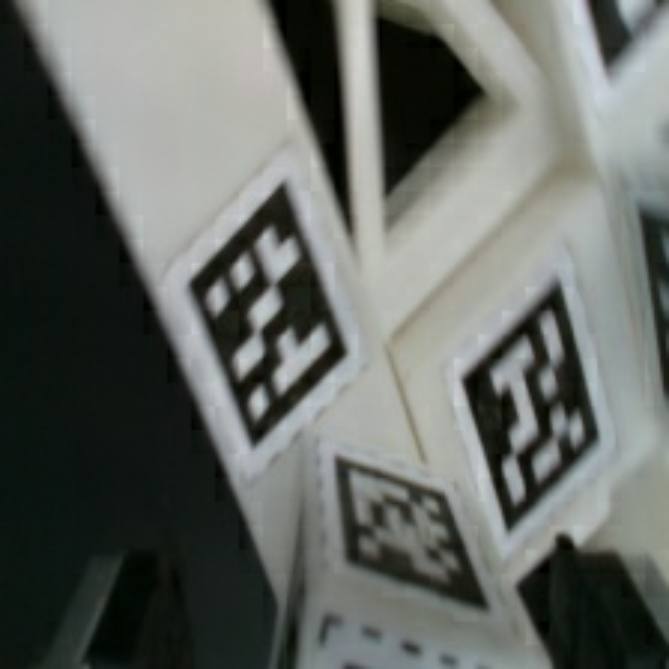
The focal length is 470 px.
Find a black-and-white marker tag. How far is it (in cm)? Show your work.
Pixel: (267, 330)
Endpoints: (184, 345), (341, 286)
Span in the image = sqrt((341 - 184)^2 + (345 - 286)^2) = 168 px
Physical span ≈ 2.7 cm
Distance from the camera = focal length * physical span / span in the image = 470 * 2.7 / 168 = 7.6 cm
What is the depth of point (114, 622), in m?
0.07
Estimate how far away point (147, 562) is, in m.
0.08
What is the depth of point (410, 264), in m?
0.09
